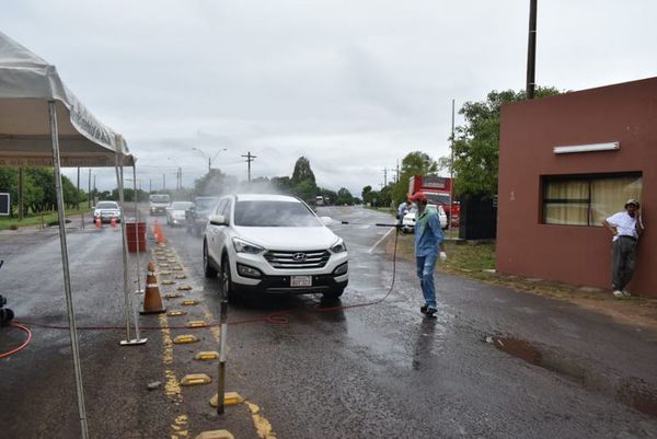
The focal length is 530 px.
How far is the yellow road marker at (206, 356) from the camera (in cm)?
556.6
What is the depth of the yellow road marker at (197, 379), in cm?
482.4
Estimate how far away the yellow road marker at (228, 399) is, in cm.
437.9
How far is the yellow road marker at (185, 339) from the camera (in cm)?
618.0
